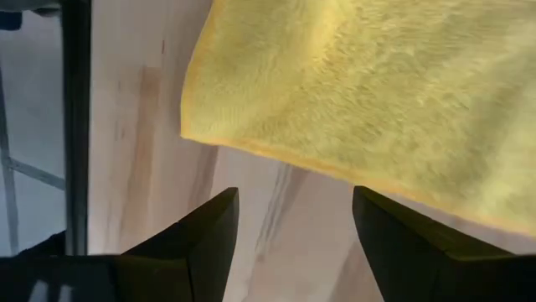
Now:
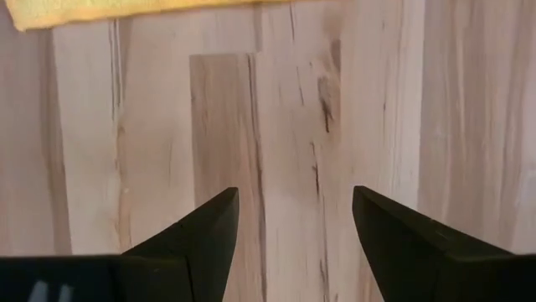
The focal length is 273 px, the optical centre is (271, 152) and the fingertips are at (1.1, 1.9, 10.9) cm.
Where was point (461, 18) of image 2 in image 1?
out of view
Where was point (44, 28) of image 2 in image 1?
[210, 144]
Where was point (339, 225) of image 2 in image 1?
out of view
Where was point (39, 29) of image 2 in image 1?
[205, 143]
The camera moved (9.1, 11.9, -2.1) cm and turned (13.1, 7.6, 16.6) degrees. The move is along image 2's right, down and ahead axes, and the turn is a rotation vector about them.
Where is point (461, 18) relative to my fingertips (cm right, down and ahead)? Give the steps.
Match in image 1: out of view, so can't triangulate
Depth ≈ 14.3 cm
Right of the camera ≈ 10.1 cm
Down from the camera ≈ -7.1 cm
Offset = (right, down, depth) − fingertips = (10.1, -7.1, 14.3) − (1.1, 1.9, 10.9) = (9.0, -9.0, 3.4) cm
Would closing now pinch that exact spot? no
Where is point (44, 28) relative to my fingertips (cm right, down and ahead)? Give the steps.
Match in image 1: (210, 144)
Lens distortion: small
Without the rotation = (210, 144) rotated by (-13.1, -7.6, -16.6) degrees = (178, 232)
Disparity in y = 232 − 28 = 204 px
Pixels from centre = 232 − 152 = 80 px
Depth = (focal length × move down − pixels from centre × move ahead) ÷ disparity = (273 × 11.9 − 80 × (-2.1)) ÷ 204 = (3248.7 − (-168)) ÷ 204 = 3416.7 ÷ 204 = 16.7 cm
Right of the camera ≈ -14.1 cm
Down from the camera ≈ -7.7 cm
Offset = (right, down, depth) − fingertips = (-14.1, -7.7, 16.7) − (1.1, 1.9, 10.9) = (-15.2, -9.6, 5.8) cm
Would closing now pinch that exact spot? no
